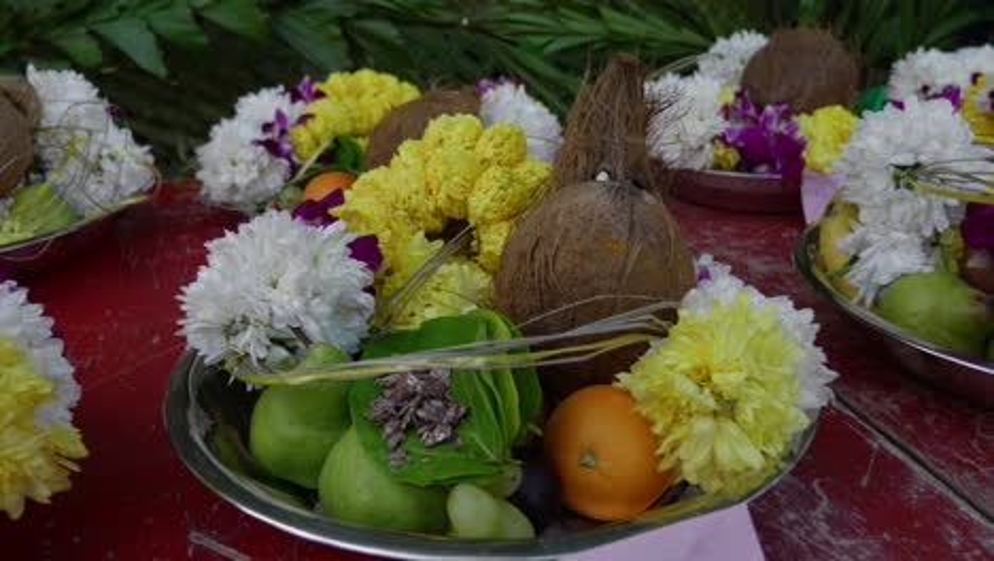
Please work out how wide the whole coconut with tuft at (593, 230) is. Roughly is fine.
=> about 8 cm
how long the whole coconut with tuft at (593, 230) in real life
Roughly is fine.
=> about 18 cm
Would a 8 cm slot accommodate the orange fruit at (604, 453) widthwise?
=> yep
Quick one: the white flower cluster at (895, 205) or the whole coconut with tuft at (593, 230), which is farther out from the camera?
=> the white flower cluster
